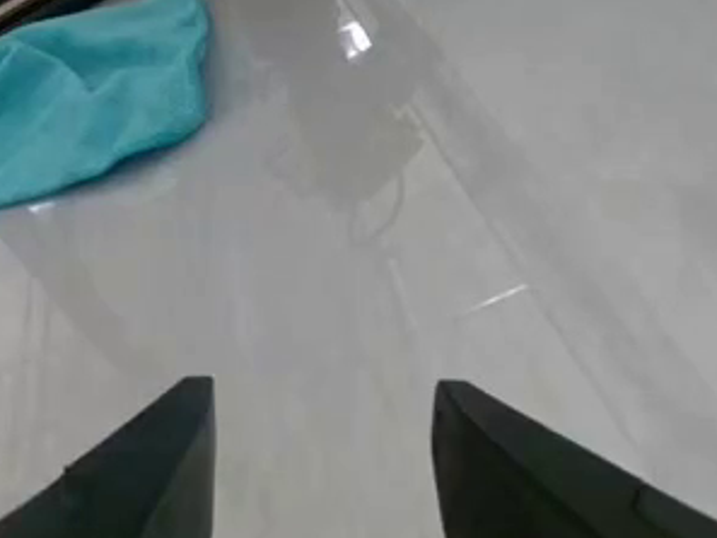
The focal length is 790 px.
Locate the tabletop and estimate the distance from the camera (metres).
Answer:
[278, 244], 0.358 metres

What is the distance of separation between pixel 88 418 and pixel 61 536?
0.284 metres

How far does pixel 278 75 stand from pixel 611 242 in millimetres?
245

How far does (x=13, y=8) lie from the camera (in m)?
0.751

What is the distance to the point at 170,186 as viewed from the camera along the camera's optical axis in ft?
1.399

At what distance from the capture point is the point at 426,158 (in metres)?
0.361

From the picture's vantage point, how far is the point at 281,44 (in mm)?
490

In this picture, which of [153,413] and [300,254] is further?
[300,254]

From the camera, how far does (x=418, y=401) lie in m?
0.272

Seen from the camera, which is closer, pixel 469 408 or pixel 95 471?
pixel 95 471

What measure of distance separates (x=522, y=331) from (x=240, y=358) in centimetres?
11.2

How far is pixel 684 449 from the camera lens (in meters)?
0.230

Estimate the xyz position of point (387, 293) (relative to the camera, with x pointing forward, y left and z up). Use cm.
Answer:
(31.2, -1.0, -0.9)

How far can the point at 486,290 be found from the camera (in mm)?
295

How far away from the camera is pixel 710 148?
303mm

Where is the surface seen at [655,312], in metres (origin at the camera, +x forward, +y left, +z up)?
(0.264, -0.093, -0.014)

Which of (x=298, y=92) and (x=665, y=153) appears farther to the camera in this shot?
(x=298, y=92)

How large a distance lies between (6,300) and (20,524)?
0.388 meters
